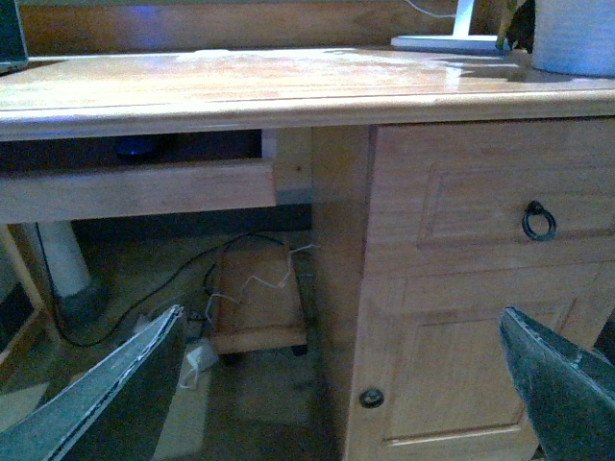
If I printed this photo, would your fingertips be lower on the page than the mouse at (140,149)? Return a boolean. true
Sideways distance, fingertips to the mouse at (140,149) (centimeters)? 17.4 left
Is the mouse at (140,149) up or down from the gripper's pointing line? down
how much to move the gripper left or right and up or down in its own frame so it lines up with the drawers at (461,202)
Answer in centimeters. 16.5 right, then 11.4 down
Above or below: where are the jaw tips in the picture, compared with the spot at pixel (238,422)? above
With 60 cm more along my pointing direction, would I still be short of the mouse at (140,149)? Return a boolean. false
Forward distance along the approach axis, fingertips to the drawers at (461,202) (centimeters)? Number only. 31.7
